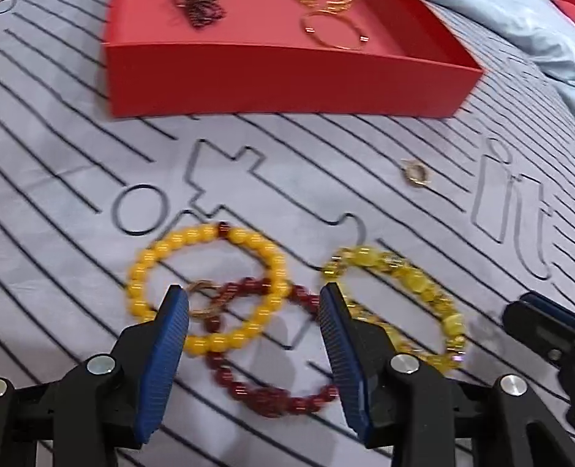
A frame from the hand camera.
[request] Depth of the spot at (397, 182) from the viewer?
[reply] 8.4 inches.
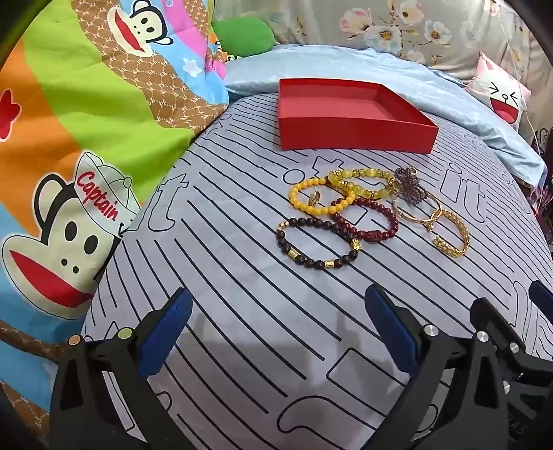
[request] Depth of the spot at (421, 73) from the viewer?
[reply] 25.3 inches.
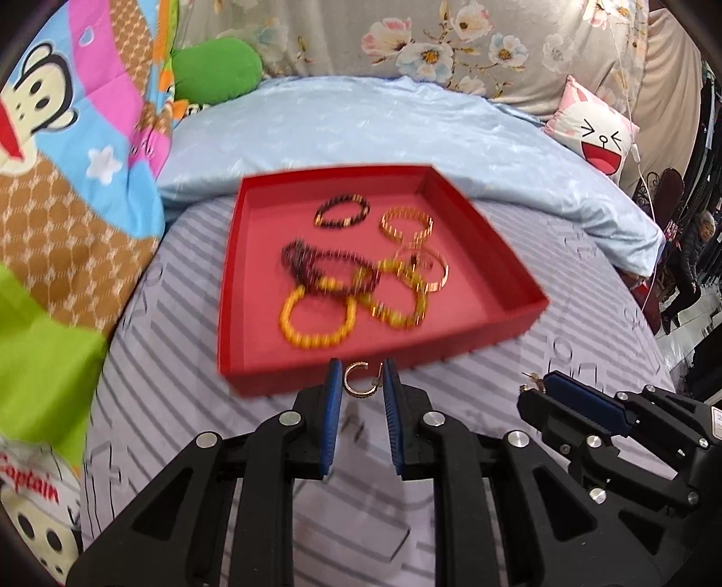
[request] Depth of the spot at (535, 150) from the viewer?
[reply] 21.5 inches.
